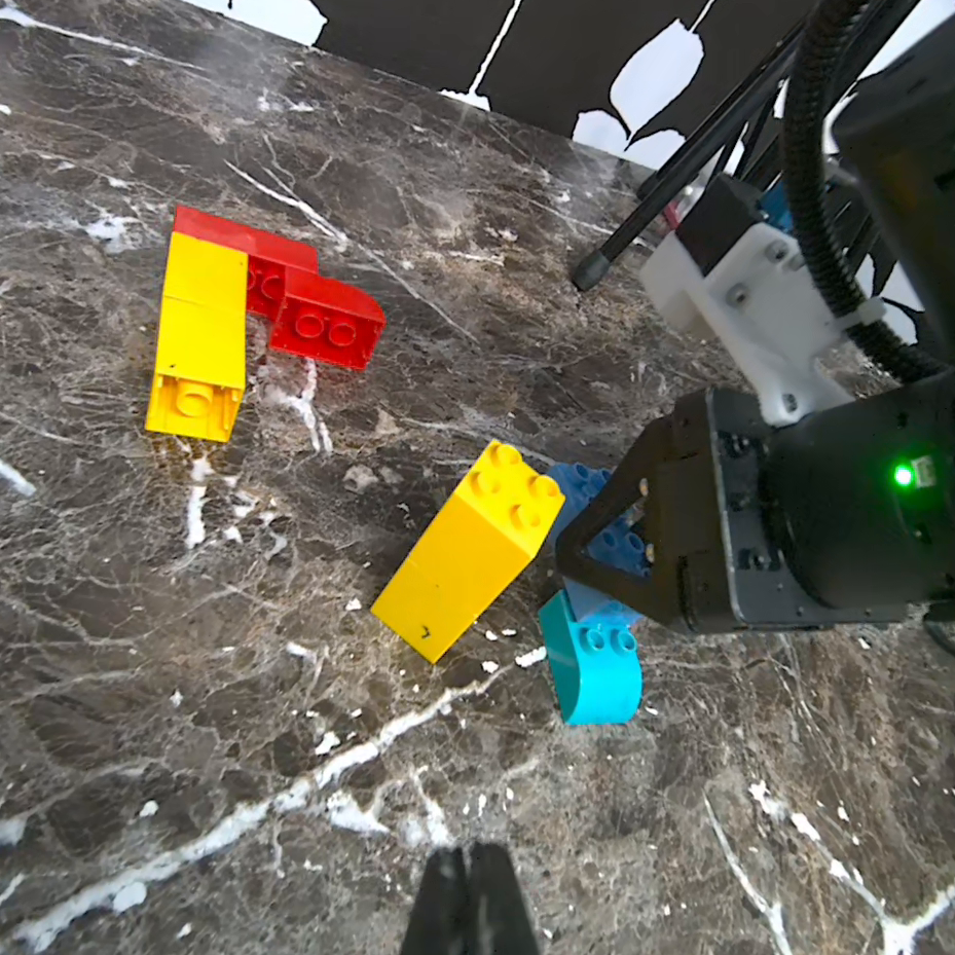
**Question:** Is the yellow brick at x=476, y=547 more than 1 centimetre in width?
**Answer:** yes

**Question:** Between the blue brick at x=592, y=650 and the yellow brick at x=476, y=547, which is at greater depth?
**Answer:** blue brick

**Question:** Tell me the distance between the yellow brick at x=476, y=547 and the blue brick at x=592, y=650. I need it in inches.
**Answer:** 3.3

